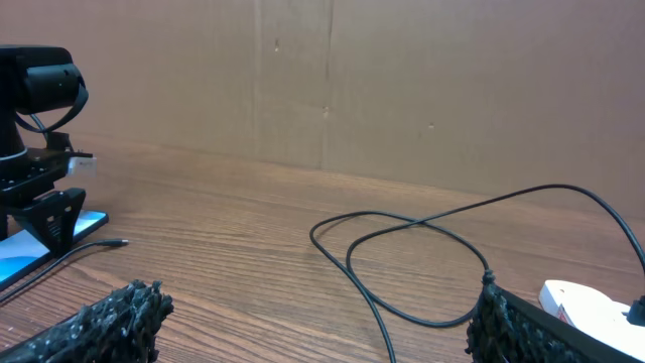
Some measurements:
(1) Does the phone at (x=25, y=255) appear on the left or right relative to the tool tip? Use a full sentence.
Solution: For alignment with the phone at (x=25, y=255), the direction of travel is left.
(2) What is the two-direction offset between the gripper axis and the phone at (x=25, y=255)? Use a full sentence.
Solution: To line the gripper up with the phone at (x=25, y=255) in its own frame, it should move 13.1 in to the left and 6.2 in down.
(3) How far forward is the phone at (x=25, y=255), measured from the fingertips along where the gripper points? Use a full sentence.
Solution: The phone at (x=25, y=255) lies ahead of the gripper tips, along the gripper axis, by 8.8 in.
